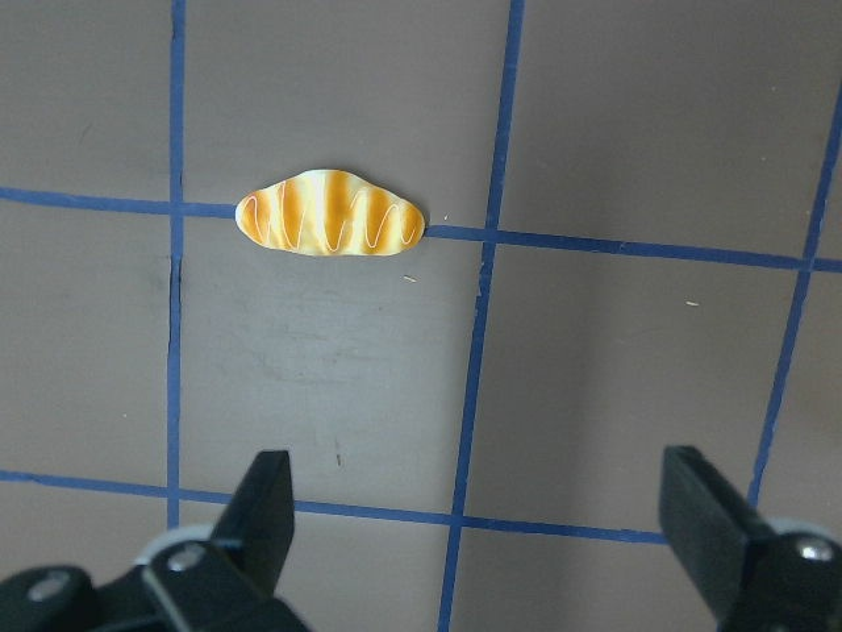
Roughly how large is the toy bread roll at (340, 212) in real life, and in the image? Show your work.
Actual size ≈ 13.2 cm
Opposite edges: (236, 212), (420, 212)
Apparent size = 420 - 236 = 184 px
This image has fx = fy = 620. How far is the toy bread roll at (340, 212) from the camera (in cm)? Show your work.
Depth = focal length * actual size / apparent size = 620 * 13.2 / 184 = 44.5 cm
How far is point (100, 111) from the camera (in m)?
0.454
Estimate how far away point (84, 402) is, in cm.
50.4
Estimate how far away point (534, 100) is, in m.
0.443
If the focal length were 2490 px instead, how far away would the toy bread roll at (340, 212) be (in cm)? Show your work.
Depth = focal length * actual size / apparent size = 2490 * 13.2 / 184 = 178.6 cm
